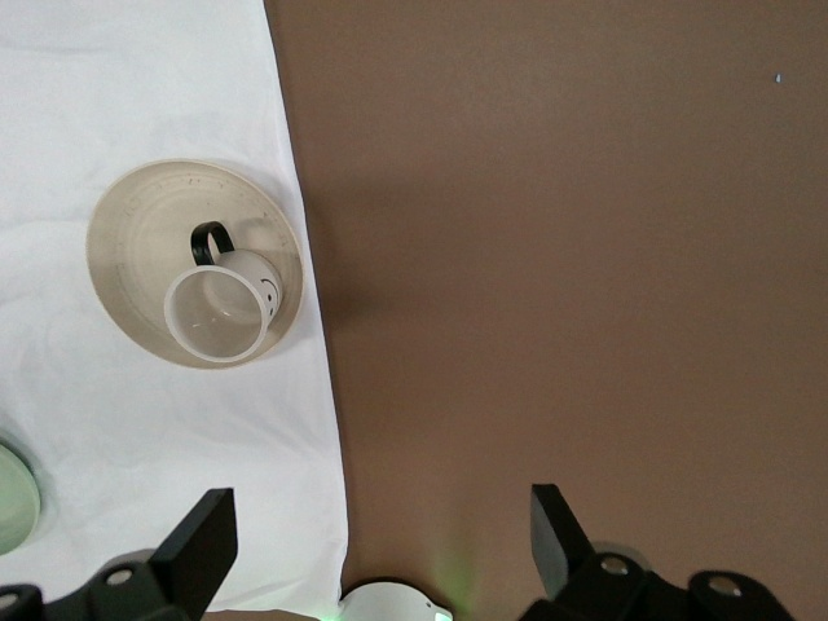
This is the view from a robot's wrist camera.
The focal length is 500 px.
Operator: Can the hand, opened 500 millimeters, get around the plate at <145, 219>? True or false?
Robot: true
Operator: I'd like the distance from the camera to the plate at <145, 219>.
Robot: 515 millimeters
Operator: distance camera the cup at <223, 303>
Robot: 545 millimeters
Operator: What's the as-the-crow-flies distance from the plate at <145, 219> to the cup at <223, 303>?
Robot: 115 millimeters
